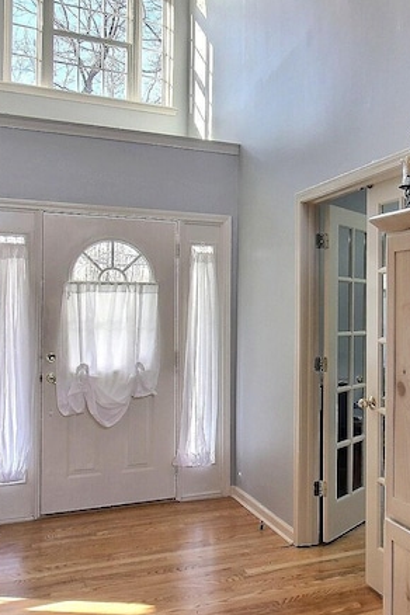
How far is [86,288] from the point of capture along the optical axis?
15.2ft

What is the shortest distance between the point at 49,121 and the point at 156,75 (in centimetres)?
239

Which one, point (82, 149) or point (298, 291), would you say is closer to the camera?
point (298, 291)

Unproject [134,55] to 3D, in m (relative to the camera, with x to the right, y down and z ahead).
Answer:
(-0.69, -2.57, 6.46)

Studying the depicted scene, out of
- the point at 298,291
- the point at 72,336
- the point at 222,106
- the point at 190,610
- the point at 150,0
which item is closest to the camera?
the point at 190,610

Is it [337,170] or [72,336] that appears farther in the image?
[72,336]

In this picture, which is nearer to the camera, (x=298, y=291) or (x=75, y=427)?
(x=298, y=291)

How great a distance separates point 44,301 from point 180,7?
12.4 ft

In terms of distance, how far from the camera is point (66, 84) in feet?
20.6

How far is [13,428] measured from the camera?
14.6ft

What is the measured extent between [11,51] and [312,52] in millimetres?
3516

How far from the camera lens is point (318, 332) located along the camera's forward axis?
12.2ft

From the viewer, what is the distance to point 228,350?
4.89 m

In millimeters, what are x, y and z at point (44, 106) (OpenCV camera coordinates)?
(-1486, -1920, 6154)

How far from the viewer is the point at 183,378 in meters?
4.81

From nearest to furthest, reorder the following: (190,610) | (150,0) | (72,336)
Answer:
(190,610), (72,336), (150,0)

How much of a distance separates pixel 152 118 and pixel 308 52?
3.02 m

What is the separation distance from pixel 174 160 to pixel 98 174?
58 cm

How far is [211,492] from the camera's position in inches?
191

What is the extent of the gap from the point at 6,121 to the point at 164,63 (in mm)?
2599

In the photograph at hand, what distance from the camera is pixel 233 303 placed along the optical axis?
494 cm

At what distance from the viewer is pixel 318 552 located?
363cm

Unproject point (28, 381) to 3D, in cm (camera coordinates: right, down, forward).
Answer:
(-118, 51, 448)
